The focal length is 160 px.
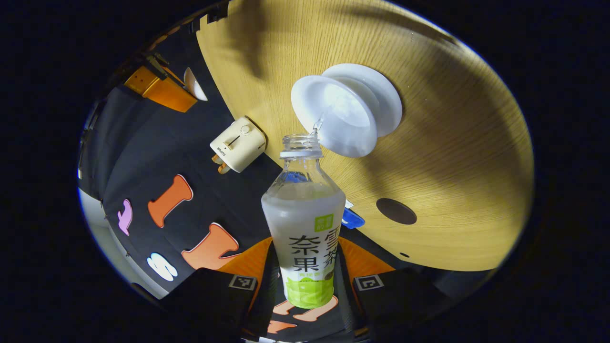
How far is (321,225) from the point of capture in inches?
3.28

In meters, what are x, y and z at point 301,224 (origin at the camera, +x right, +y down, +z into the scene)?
(-0.002, 0.032, 0.081)

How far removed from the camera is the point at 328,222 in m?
0.085

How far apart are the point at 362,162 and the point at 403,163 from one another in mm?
72

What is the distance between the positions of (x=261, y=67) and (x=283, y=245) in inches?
11.45

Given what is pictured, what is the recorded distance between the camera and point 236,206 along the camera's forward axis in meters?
0.565

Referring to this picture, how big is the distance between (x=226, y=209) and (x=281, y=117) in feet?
1.535

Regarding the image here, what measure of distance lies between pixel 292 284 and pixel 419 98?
209 mm

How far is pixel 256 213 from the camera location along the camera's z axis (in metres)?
0.586

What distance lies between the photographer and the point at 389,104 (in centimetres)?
9.6

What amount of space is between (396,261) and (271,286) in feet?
2.591

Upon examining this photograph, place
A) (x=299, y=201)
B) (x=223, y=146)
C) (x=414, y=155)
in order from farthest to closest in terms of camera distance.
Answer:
(x=223, y=146)
(x=414, y=155)
(x=299, y=201)

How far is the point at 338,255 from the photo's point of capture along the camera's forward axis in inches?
4.01

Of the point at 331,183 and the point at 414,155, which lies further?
the point at 414,155

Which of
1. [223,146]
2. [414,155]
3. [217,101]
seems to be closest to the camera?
[414,155]

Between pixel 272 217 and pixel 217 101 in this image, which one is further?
pixel 217 101

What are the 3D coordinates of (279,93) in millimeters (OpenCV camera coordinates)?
(-46, -164, 235)

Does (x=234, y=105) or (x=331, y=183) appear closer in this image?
(x=331, y=183)

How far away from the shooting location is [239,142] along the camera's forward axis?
43.3 centimetres

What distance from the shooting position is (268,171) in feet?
2.137

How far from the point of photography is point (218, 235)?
1.624ft

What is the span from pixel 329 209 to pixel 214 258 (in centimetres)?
65.4

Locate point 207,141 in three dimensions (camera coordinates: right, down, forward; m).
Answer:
(-0.415, -0.157, 0.543)
